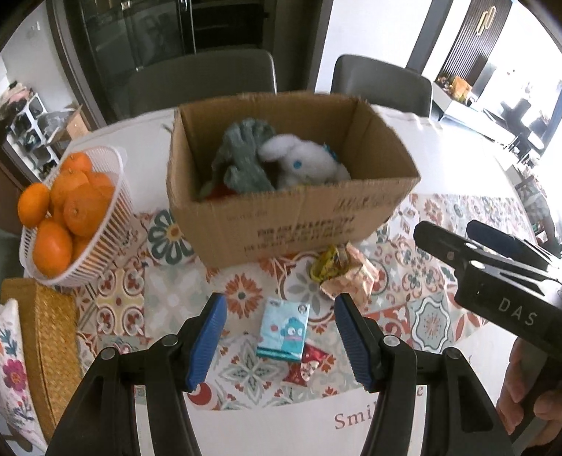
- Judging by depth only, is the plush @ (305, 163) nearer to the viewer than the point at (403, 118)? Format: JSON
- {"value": true}
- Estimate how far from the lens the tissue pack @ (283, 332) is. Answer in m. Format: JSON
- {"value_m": 0.23}
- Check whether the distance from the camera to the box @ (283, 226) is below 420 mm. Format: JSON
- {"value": true}
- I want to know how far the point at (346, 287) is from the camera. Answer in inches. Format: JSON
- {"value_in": 10}
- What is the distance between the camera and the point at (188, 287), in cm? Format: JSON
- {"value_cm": 27}
